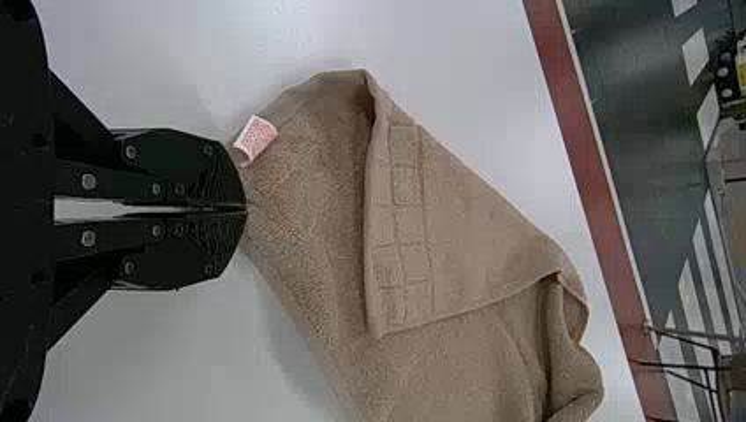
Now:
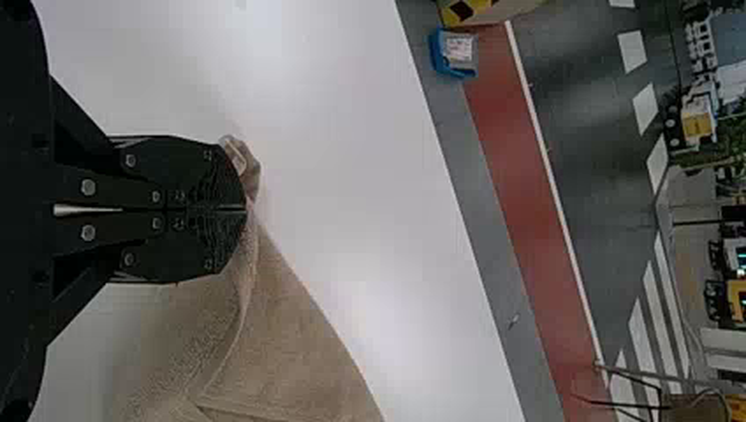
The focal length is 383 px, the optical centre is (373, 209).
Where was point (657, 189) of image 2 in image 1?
[707, 143]
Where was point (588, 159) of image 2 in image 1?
[635, 111]
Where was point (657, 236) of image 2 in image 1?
[707, 194]
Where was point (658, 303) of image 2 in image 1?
[708, 262]
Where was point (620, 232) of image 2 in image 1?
[668, 190]
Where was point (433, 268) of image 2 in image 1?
[537, 182]
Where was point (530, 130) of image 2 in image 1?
[574, 81]
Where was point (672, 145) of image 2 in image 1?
[725, 96]
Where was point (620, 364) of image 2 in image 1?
[669, 325]
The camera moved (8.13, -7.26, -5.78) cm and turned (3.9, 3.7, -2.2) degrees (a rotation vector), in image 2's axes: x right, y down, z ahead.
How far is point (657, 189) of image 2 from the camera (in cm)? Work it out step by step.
Match in image 1: (707, 143)
Lens distortion: small
Corrected for the turn = (707, 143) rotated by (-3.9, -3.7, 2.2) degrees = (665, 184)
Disparity in x = 665 - 657 = 8 px, too small to triangulate
Estimated depth ≈ 588.1 cm
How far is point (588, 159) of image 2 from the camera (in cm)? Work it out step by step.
Match in image 1: (635, 111)
Lens distortion: small
Corrected for the turn = (635, 111) rotated by (-3.9, -3.7, 2.2) degrees = (600, 151)
Disparity in x = 600 - 588 = 12 px
Pixels from centre = 600 - 373 = 227 px
Depth = (focal length × move right - pixels from centre × move ahead) / disparity = (383 × 8.13 - 227 × (-5.78)) / 12 = (3113.79 - (-1312.06)) / 12 = 4425.85 / 12 = 368.8 cm
